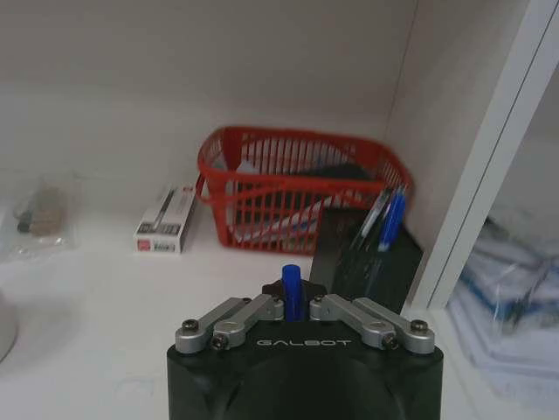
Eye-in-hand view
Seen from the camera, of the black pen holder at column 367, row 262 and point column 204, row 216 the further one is point column 204, row 216.
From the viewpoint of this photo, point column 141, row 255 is 41.3 cm away.
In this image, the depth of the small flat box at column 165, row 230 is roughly 42.3 cm.
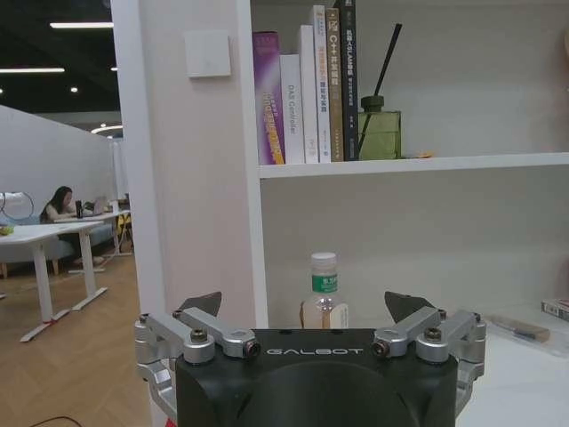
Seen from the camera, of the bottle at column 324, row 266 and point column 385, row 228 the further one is point column 385, row 228.
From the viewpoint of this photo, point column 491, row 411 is 45.4 cm away.
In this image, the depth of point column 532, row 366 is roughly 57.4 cm.
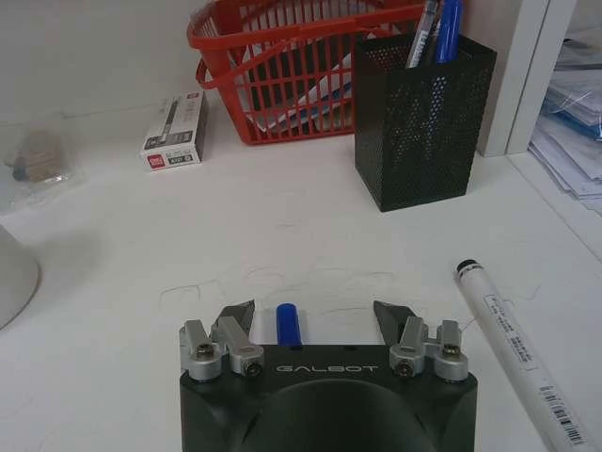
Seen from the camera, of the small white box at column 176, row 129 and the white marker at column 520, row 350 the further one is the small white box.
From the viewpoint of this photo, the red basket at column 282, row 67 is 33.0 cm away.
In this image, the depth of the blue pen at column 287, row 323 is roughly 21.1 cm.
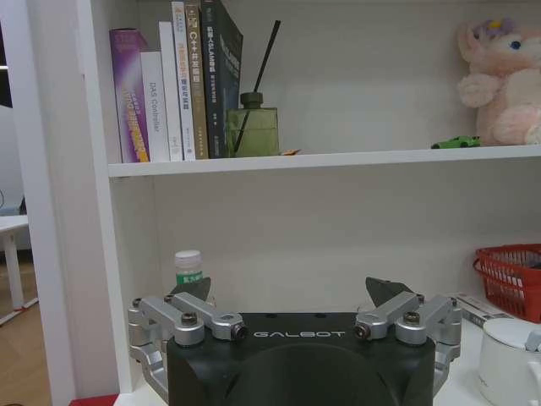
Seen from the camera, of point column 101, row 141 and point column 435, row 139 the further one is point column 435, row 139.
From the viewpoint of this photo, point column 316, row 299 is 77.3 cm away.
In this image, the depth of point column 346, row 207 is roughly 75.5 cm.
